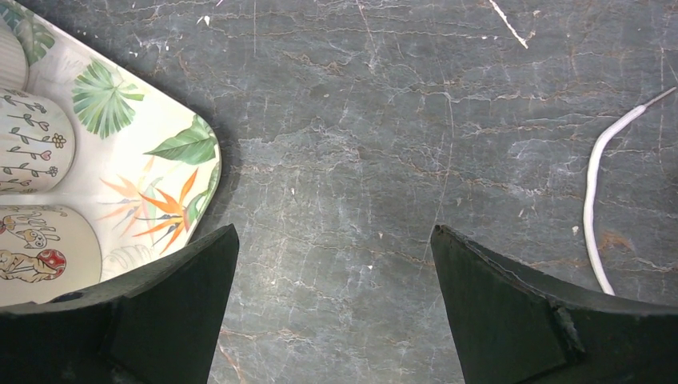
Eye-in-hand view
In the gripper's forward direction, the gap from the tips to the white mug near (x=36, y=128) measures 4.9 in.
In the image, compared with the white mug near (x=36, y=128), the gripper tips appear lower.
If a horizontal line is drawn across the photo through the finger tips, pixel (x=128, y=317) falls below it.
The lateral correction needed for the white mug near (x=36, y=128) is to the left.
